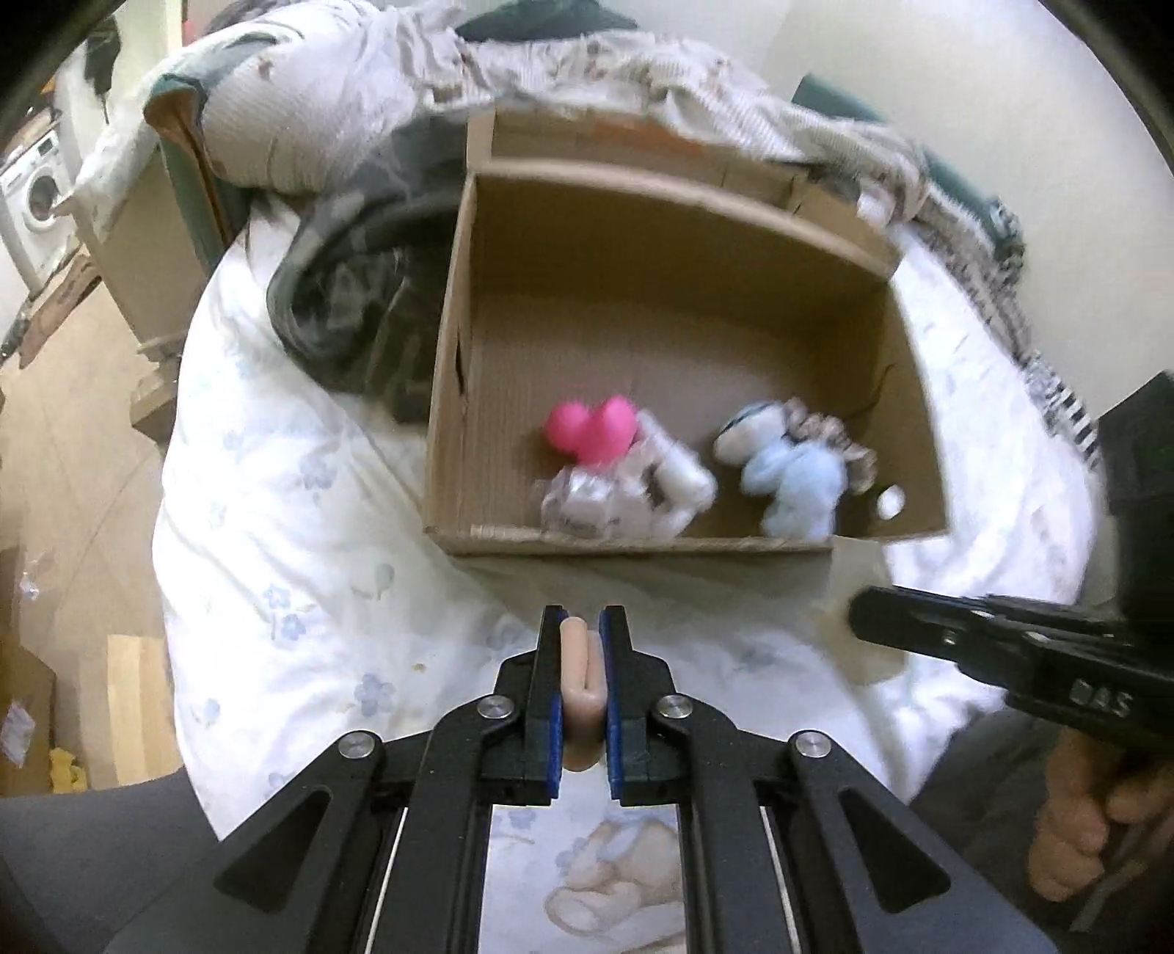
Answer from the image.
**Suppose a cable pulls the beige soft tube and the light blue plush toy seen at <805, 475> toward the lens at the same speed. Does the beige soft tube arrive first?
Options: yes | no**
yes

**If this photo were mirrored horizontally, which would appear on the left, the beige soft tube or the light blue plush toy seen at <805, 475>?
Options: the light blue plush toy | the beige soft tube**
the light blue plush toy

**Which side of the frame should the arm head for if it wants to avoid the light blue plush toy seen at <805, 475>: right or left?
Options: right | left**
left

**A robot ignoring depth compares the image sizes of the light blue plush toy seen at <805, 475> and the beige soft tube. Would it overestimate or underestimate the true size of the light blue plush toy seen at <805, 475> relative to the beige soft tube?
Options: underestimate | overestimate**
underestimate

